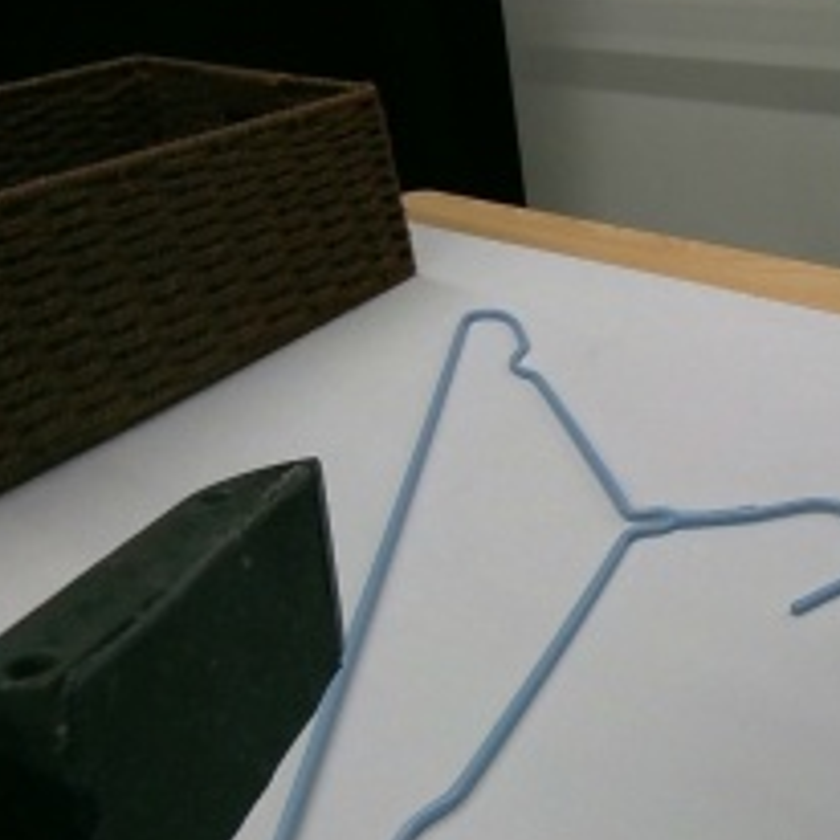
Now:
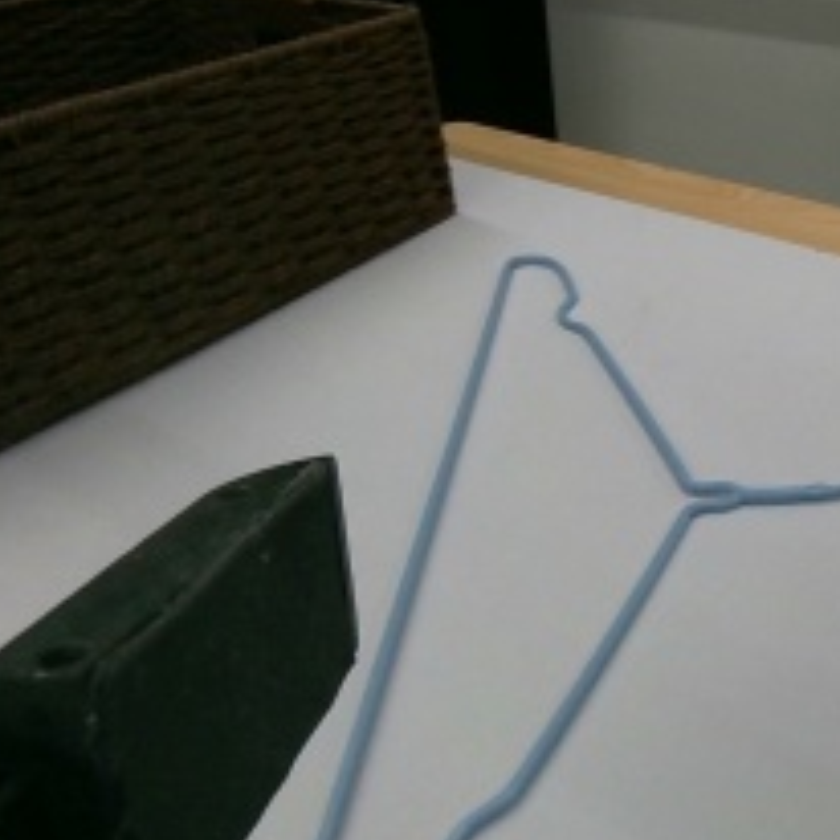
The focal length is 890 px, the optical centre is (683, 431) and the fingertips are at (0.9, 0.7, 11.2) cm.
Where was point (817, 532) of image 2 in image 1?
[746, 549]
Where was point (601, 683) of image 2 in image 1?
[542, 692]
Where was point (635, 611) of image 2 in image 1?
[575, 627]
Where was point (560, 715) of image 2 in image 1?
[503, 723]
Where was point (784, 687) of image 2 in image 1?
[711, 689]
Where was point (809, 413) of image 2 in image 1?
[742, 443]
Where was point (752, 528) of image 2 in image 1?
[685, 547]
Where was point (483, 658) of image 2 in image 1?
[432, 675]
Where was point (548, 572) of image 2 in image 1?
[495, 595]
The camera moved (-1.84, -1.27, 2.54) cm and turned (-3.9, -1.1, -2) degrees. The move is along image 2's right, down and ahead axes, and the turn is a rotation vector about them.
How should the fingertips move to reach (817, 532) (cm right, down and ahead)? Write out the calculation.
In image 1: (746, 549)
Lens distortion: small
With the camera's turn undone = (746, 549) rotated by (3.9, 1.1, 2) degrees = (760, 490)
Parallax in x = 760 − 817 = -57 px
Pixels from centre = 760 − 683 = 77 px
Depth = (focal length × move right − pixels from centre × move ahead) / parallax = (890 × (-1.84) − 77 × 2.54) / (-57) = (-1637.6 − 195.58) / (-57) = -1833.18 / (-57) = 32.2 cm
Right of the camera = (x − centre x) × depth / focal length = (817 − 683) × 32.2 / 890 = 4.8 cm
Down from the camera = (y − centre y) × depth / focal length = (532 − 431) × 32.2 / 890 = 3.7 cm
From the fingertips = (right, down, depth) − fingertips = (4.8, 3.7, 32.2) − (0.9, 0.7, 11.2) = (3.9, 3.0, 21.0) cm
Between the fingers? no
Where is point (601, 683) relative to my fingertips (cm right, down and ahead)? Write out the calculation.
In image 1: (542, 692)
Lens distortion: small
With the camera's turn undone = (542, 692) rotated by (3.9, 1.1, 2) degrees = (554, 622)
Parallax in y = 622 − 683 = -61 px
Pixels from centre = 622 − 431 = 191 px
Depth = (focal length × move down − pixels from centre × move ahead) / parallax = (890 × (-1.27) − 191 × 2.54) / (-61) = (-1130.3 − 485.14) / (-61) = -1615.44 / (-61) = 26.5 cm
Right of the camera = (x − centre x) × depth / focal length = (601 − 683) × 26.5 / 890 = -2.4 cm
Down from the camera = (y − centre y) × depth / focal length = (683 − 431) × 26.5 / 890 = 7.5 cm
From the fingertips = (right, down, depth) − fingertips = (-2.4, 7.5, 26.5) − (0.9, 0.7, 11.2) = (-3.3, 6.8, 15.3) cm
Between the fingers? no
